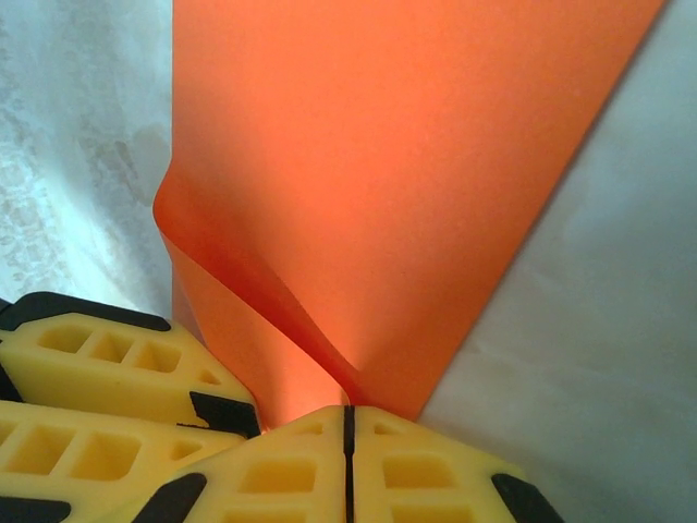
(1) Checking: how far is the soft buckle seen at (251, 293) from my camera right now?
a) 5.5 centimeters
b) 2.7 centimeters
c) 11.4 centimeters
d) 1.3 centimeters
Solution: c)
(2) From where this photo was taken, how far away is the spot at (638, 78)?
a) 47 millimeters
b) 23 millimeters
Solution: a)
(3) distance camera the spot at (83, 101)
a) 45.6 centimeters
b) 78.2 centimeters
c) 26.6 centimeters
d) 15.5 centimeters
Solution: d)
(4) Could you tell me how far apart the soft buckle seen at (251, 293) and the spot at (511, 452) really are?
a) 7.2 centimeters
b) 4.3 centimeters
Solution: a)
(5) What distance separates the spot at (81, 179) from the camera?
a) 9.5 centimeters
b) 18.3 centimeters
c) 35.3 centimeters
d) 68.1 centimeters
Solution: b)
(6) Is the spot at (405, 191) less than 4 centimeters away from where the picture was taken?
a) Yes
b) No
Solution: b)
